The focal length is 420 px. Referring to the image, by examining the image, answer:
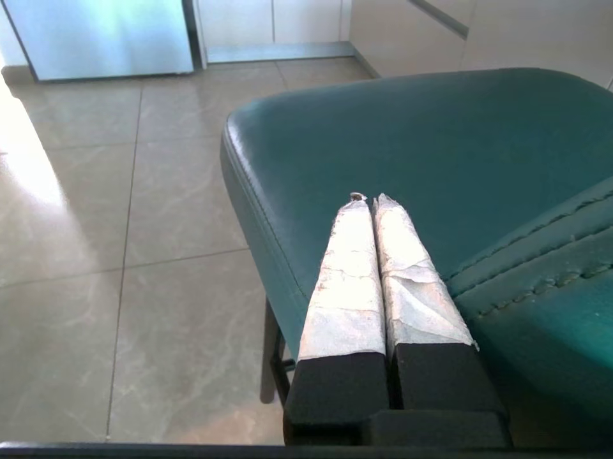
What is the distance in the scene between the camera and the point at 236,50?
6.416 ft

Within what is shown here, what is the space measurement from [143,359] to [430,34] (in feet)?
3.795

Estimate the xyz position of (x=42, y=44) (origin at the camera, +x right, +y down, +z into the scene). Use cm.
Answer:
(-100.2, -70.4, 165.0)

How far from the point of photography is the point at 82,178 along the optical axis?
4.362 feet

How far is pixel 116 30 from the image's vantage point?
5.473 feet

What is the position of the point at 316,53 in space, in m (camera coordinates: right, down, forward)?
(0.052, -0.876, 2.070)

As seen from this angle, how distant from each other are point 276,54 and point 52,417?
5.738 ft

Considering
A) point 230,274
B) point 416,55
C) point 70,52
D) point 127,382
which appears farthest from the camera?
point 70,52

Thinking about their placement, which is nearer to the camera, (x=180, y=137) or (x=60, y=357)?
(x=60, y=357)

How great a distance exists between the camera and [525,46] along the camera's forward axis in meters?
0.855

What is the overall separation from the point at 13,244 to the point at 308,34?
1.521 m

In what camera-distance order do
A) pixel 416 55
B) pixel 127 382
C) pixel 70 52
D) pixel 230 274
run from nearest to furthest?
pixel 127 382 < pixel 230 274 < pixel 416 55 < pixel 70 52

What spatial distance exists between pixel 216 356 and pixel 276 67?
156.4cm

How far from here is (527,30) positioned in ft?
2.759

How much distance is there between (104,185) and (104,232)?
0.724 ft

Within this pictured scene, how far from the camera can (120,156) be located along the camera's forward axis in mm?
1428

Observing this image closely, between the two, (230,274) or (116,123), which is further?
(116,123)

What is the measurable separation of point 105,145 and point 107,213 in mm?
386

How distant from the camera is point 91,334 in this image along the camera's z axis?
914 millimetres

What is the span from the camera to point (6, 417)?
2.556 ft

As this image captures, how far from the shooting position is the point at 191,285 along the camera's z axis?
1.023 meters

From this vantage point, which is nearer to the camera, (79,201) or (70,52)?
(79,201)

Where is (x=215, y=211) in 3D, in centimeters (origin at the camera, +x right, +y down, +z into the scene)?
(-26.2, -5.2, 123.1)
